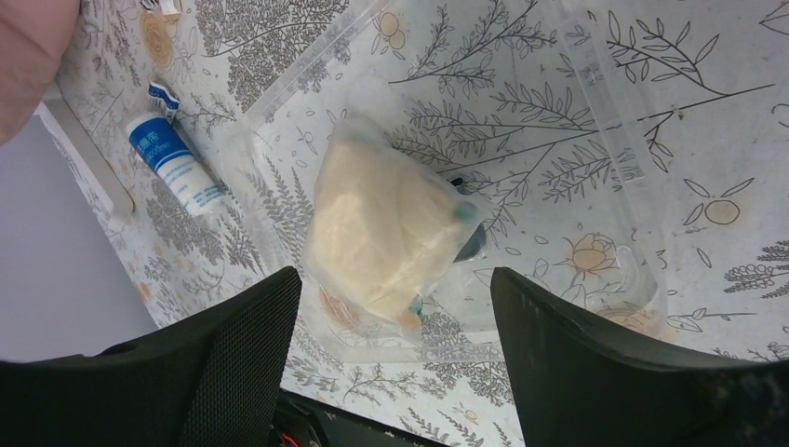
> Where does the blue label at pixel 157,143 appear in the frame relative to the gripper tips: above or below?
Above.
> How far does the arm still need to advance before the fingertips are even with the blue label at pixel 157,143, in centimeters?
~15.8 centimeters.
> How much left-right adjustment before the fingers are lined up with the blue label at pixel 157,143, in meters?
0.179 meters left.
